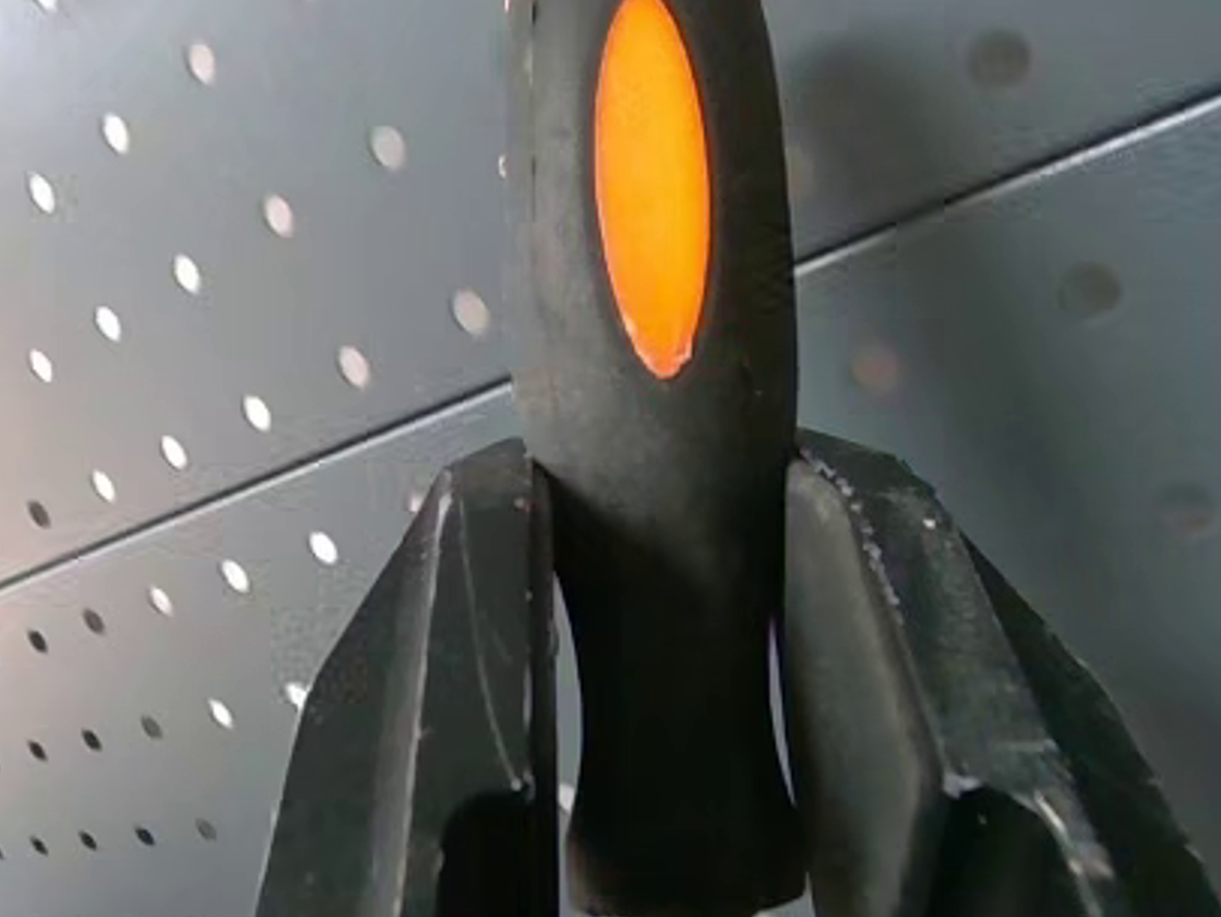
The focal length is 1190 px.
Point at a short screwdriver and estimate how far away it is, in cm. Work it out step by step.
Location: (651, 284)
Endpoints: (535, 456), (793, 453)
Size in the image = √((793 − 535)² + (456 − 453)²) = 258 px
Real size ≈ 2.0 cm
Distance from the camera = focal length × real size / size in the image = 1190 × 2.0 / 258 = 9.2 cm
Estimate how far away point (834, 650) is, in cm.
7.7
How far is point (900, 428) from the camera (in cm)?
14.9
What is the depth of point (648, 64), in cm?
8.9
